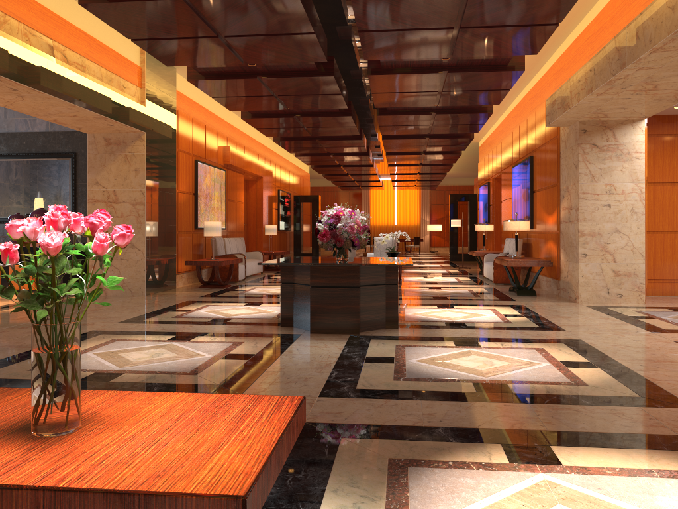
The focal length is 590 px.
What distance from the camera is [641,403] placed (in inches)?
143

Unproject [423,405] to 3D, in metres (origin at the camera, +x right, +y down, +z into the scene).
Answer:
(0.52, 1.07, 3.59)

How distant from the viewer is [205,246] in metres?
13.0

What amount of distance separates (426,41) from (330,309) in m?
3.30

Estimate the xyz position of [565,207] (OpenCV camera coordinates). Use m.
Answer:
(3.67, -0.39, 9.52)

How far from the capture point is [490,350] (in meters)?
5.28

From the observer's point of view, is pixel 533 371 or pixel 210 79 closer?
pixel 533 371

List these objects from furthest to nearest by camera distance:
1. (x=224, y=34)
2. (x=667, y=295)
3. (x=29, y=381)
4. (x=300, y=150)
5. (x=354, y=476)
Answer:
(x=300, y=150) > (x=667, y=295) > (x=224, y=34) > (x=29, y=381) > (x=354, y=476)

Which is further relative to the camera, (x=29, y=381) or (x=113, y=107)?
(x=113, y=107)

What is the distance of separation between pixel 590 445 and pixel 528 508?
0.86 metres

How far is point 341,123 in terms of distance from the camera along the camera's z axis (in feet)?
39.2

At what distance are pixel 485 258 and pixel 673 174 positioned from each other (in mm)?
4628

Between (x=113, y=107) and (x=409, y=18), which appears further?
(x=113, y=107)

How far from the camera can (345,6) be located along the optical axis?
26.5 ft

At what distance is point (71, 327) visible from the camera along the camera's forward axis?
152 cm

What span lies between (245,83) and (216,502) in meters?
8.13

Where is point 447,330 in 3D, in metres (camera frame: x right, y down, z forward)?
(1.18, 1.08, 6.35)

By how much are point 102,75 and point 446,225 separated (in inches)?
1044

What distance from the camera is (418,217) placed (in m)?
33.3

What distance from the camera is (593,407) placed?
3.55 metres

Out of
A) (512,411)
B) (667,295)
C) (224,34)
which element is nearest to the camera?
(512,411)

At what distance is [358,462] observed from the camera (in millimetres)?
2701

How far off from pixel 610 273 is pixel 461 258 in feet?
42.9
